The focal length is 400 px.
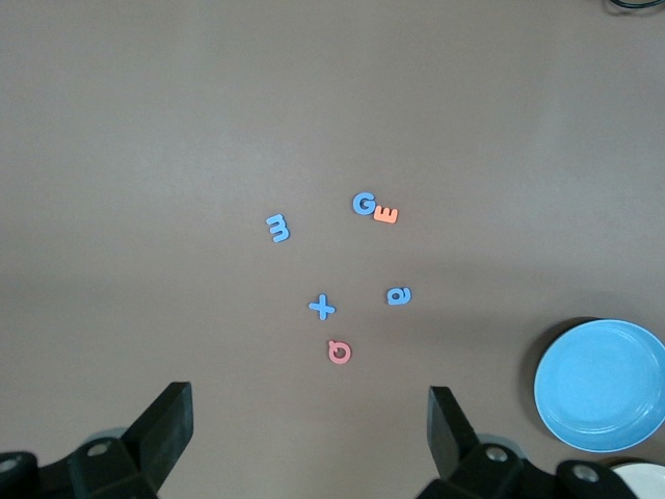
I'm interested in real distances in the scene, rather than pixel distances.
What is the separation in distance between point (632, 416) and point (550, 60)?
531 millimetres

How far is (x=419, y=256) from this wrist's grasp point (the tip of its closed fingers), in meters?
0.45

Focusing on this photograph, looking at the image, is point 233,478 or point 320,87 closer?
point 320,87

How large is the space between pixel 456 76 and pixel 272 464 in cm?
63.9

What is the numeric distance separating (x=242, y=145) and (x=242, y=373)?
0.34 m

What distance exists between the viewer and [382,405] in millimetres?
609

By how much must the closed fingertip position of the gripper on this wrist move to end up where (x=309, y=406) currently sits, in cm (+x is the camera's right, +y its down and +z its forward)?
(-3.0, 17.1, 44.9)

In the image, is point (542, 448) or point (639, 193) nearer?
point (639, 193)

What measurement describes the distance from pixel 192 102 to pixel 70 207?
243 millimetres

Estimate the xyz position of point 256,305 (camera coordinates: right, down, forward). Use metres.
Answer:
(-0.119, 0.076, 0.601)

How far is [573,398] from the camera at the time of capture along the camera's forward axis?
595 millimetres

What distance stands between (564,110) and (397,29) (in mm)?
261

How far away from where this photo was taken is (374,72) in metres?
0.56

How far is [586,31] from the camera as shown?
551mm

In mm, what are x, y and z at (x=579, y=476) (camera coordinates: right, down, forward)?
(57, 53, 94)

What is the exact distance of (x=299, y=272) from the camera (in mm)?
594

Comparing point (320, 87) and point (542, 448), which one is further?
point (542, 448)

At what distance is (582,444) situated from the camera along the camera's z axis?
1.915 ft

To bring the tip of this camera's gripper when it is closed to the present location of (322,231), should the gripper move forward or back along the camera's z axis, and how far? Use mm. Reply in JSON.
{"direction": "forward", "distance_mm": 424}

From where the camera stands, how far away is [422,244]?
1.919 feet

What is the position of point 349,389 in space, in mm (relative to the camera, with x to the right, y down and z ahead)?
(21, 205, 608)

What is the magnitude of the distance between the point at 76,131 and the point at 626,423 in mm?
919

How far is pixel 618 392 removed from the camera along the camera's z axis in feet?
1.94

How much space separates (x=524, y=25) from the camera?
552mm

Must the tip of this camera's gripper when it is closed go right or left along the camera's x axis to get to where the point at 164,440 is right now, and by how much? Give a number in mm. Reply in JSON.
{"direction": "left", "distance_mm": 44}
